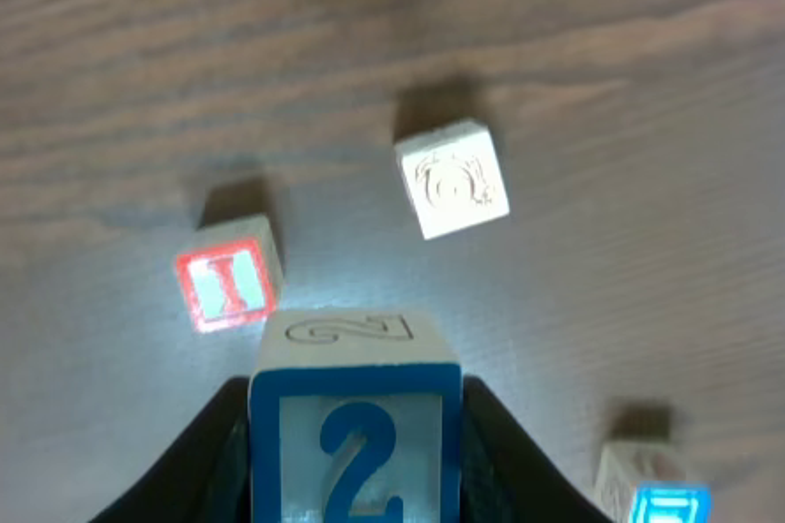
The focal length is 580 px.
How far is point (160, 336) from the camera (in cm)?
23.6
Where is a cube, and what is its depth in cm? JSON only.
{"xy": [651, 488], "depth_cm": 22.0}
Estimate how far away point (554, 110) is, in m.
0.21
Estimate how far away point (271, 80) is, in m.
0.21
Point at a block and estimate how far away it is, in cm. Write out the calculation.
Pixel: (446, 159)
Edges: (406, 192), (498, 164)
Apparent size = sqrt((498 - 406)**2 + (192 - 164)**2) = 96 px
Actual size ~ 3.1 cm
Distance = focal length * actual size / apparent size = 580 * 3.1 / 96 = 18.7 cm
